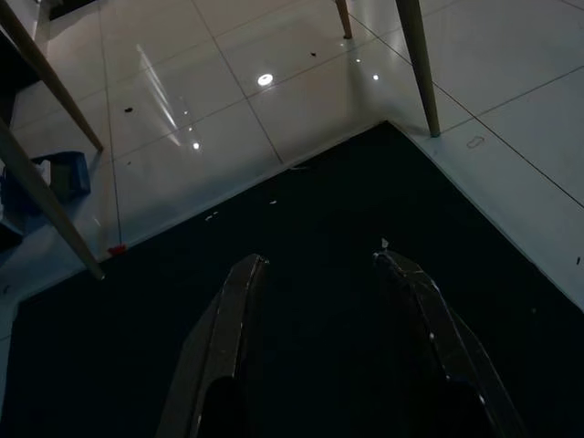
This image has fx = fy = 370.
Can you tell me whether point (x=363, y=226) or point (x=411, y=308) is closer to the camera? Point (x=411, y=308).
Which is farther away in this picture, point (x=534, y=155) or point (x=155, y=140)? Point (x=155, y=140).
Tell me how far it is between point (x=155, y=140) and point (x=534, y=155). I need it in meters. 1.132 metres.
